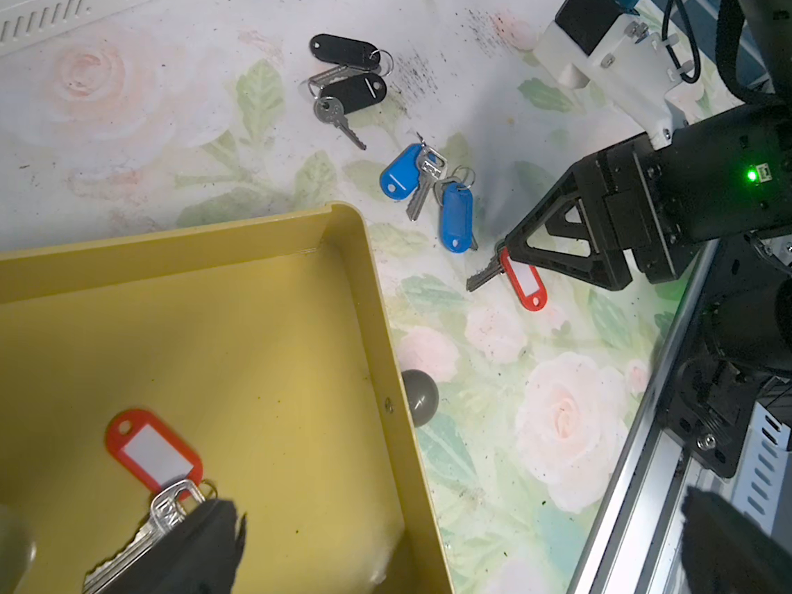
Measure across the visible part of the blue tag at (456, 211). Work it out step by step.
True span ≈ 4.6 cm
Endpoints: (456, 182), (456, 252)
Span in pixels = 252 − 182 = 70 px
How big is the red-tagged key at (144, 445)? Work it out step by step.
True span ≈ 4.2 cm
Endpoints: (114, 417), (181, 479)
Span in pixels = √((181 − 114)² + (479 − 417)²) = 91 px
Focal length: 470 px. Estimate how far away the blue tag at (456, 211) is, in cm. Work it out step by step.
Depth = focal length × true span ÷ span in pixels = 470 × 4.6 ÷ 70 = 30.9 cm
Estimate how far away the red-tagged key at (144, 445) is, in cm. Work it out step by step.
Depth = focal length × true span ÷ span in pixels = 470 × 4.2 ÷ 91 = 21.7 cm
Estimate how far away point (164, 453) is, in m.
0.225
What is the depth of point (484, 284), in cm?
31.9
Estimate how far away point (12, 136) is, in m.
0.242
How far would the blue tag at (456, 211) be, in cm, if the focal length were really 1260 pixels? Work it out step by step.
Depth = focal length × true span ÷ span in pixels = 1260 × 4.6 ÷ 70 = 82.8 cm
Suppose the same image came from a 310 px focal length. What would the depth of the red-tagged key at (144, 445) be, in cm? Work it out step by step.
Depth = focal length × true span ÷ span in pixels = 310 × 4.2 ÷ 91 = 14.3 cm
